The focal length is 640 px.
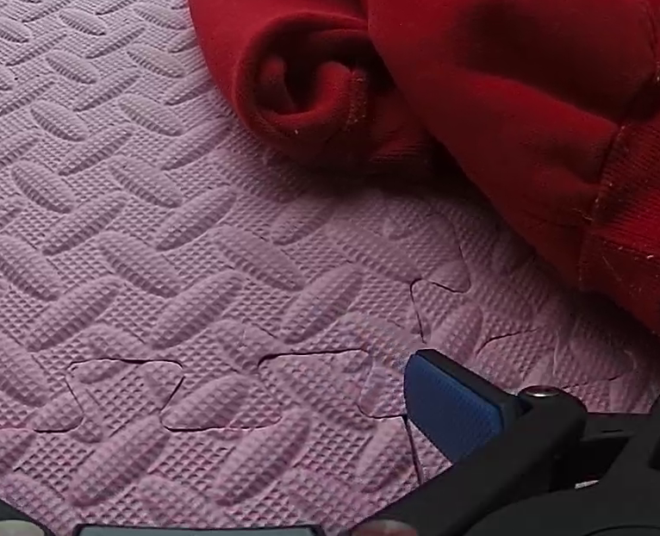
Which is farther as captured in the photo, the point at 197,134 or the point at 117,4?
the point at 117,4

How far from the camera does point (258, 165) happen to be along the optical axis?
0.773 feet

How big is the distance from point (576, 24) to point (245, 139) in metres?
0.131

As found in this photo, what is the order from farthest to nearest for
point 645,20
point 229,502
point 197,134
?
point 197,134 > point 645,20 > point 229,502

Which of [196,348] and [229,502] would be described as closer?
[229,502]

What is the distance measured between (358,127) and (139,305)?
96 mm

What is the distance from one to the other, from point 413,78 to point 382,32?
0.023 m

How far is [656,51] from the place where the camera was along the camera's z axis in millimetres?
182

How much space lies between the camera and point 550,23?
0.184 m

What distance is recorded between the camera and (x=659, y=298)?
0.579 ft

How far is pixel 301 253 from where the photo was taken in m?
0.214

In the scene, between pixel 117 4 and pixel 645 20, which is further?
pixel 117 4

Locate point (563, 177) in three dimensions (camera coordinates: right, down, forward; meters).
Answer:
(0.072, -0.025, 0.187)

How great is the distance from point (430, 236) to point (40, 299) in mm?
134

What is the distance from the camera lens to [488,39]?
7.61 inches

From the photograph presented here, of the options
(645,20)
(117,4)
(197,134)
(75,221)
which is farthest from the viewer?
(117,4)

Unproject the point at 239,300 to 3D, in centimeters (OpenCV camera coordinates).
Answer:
(-2.8, 1.0, 20.0)

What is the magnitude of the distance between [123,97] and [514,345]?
0.596 ft

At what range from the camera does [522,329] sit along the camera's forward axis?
0.207 m

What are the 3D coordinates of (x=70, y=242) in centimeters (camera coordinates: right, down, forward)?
(-8.7, -0.8, 20.3)

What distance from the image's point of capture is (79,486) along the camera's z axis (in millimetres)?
156

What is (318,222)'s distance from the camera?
222mm

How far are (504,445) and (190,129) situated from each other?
19.3cm
